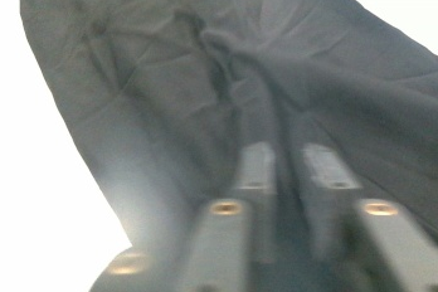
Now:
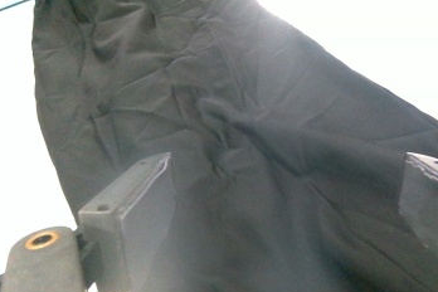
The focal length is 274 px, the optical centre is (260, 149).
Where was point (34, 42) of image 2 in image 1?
out of view
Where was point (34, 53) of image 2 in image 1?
out of view
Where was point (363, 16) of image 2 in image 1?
out of view
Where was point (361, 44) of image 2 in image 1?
out of view
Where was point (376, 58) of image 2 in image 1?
out of view
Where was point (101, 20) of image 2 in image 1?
out of view
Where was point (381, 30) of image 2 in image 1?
out of view
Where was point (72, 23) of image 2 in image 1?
out of view
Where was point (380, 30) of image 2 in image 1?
out of view
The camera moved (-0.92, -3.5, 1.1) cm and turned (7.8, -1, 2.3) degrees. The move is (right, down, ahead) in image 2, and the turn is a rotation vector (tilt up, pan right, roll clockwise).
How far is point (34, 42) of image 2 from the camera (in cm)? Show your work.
Match in image 1: out of view, so can't triangulate
Depth by eye ≈ 27.5 cm
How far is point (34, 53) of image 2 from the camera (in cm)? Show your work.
Match in image 1: out of view, so can't triangulate
Depth by eye ≈ 26.3 cm
